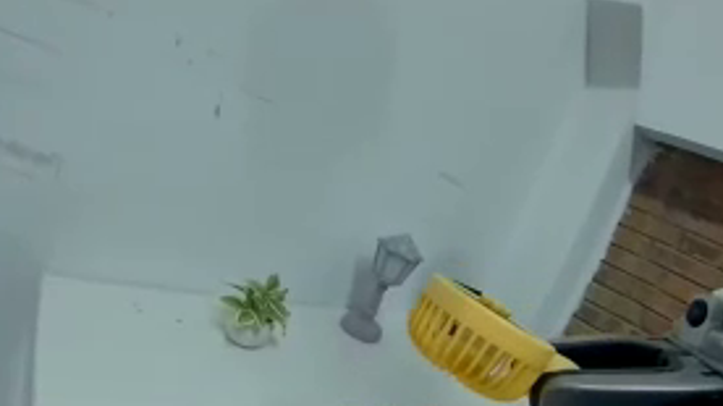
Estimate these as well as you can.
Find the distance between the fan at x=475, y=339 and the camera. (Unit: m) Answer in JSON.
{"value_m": 0.183}
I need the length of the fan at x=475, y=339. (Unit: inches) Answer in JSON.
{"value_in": 2.9}
